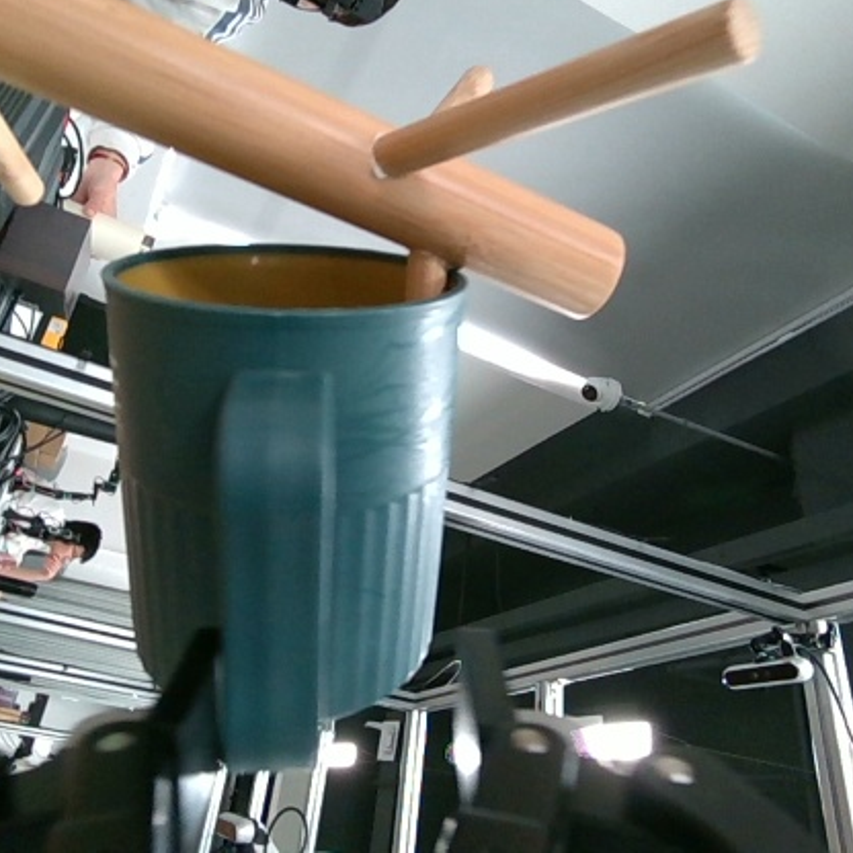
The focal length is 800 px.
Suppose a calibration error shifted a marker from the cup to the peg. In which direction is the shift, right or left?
right
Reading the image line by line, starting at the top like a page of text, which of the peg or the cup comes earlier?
the peg
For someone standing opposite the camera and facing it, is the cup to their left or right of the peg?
right
